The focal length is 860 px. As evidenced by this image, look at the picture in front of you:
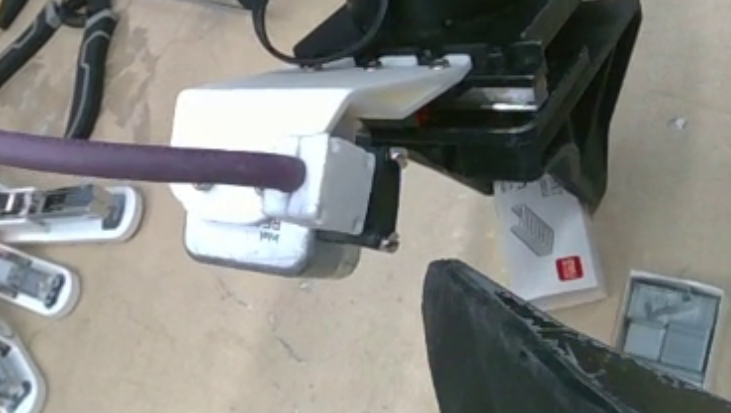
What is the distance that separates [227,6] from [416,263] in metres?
0.20

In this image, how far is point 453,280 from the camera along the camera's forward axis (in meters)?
0.14

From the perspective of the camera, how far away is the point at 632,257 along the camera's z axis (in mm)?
330

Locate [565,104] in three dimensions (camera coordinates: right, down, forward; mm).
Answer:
(52, -28, 238)

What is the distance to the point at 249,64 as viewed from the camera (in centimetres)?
45.3

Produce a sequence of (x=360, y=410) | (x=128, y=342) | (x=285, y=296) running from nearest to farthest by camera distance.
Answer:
(x=360, y=410)
(x=285, y=296)
(x=128, y=342)

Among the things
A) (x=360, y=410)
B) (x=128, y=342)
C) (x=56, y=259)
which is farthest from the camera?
(x=56, y=259)

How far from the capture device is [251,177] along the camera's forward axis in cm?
18.1

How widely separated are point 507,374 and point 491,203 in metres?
0.25

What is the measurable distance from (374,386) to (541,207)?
97 millimetres

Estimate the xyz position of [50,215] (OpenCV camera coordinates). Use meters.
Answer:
(-0.172, 0.005, 0.447)

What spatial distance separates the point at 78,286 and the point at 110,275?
0.02m

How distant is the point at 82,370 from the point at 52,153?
295 millimetres

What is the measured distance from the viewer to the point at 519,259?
0.35 meters

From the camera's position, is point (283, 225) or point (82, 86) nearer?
point (283, 225)

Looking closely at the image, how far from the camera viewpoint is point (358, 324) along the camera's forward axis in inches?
14.48

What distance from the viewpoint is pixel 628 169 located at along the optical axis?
34.2cm

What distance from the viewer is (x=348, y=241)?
7.76 inches

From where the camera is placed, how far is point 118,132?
1.575 ft

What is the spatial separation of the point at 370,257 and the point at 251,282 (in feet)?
0.20

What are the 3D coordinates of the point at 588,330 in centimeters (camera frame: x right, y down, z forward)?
(7.8, 4.4, 32.7)

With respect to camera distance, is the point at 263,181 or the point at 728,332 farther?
the point at 728,332

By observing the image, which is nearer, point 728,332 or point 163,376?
point 728,332
